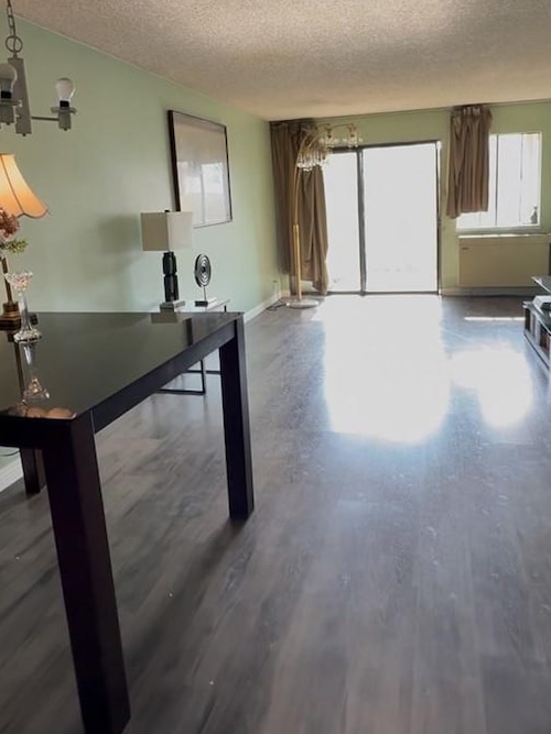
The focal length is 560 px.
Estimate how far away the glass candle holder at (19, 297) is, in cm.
225.8
